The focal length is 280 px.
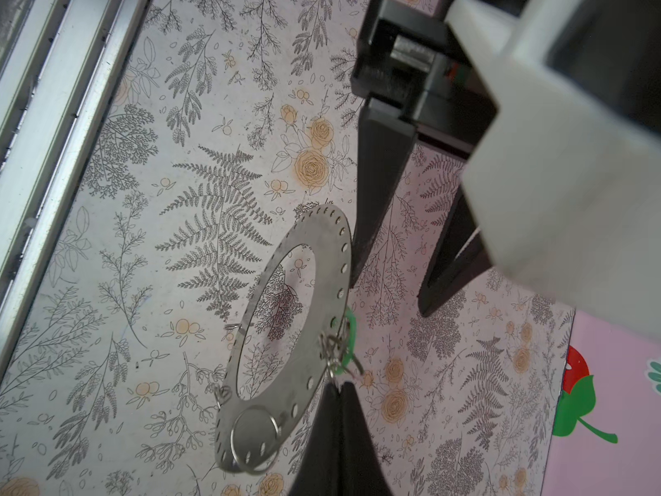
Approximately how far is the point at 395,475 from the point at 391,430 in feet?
0.186

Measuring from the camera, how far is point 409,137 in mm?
93

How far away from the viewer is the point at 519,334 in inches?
16.97

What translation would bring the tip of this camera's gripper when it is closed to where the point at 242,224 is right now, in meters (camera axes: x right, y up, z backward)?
(-0.090, 0.071, -0.186)

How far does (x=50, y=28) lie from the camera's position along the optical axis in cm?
22.8

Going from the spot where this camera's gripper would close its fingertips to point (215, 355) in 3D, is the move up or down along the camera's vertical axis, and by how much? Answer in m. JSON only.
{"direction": "down", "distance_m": 0.049}

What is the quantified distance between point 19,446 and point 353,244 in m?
0.311

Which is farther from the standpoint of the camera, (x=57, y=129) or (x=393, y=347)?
(x=393, y=347)

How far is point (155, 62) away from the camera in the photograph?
0.830 ft

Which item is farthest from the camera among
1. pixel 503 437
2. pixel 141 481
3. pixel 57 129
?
pixel 503 437

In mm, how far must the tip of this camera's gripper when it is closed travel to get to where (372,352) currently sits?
258

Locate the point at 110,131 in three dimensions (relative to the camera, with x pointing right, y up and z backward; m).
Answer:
(-0.189, 0.094, -0.243)

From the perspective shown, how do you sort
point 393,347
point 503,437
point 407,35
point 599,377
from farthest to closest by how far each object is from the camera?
point 599,377, point 503,437, point 393,347, point 407,35

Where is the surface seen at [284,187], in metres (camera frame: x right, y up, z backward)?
(-0.048, 0.060, -0.296)

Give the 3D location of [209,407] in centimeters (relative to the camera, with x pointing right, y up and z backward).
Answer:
(-11.7, -14.4, -27.6)

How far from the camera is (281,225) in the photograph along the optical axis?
0.969 feet

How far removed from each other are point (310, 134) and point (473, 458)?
0.475 m

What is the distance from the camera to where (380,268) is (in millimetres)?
340

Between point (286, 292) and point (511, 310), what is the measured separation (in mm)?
355

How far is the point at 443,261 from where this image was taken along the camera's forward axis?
0.479 ft

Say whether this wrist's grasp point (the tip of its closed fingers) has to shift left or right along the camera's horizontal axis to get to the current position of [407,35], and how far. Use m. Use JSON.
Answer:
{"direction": "right", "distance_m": 0.022}

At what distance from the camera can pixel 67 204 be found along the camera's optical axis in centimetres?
23.9

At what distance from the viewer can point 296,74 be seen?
29.7 centimetres

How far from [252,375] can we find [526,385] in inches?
16.94

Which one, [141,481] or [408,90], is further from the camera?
[141,481]

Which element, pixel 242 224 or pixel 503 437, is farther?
pixel 503 437

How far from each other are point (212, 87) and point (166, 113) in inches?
1.90
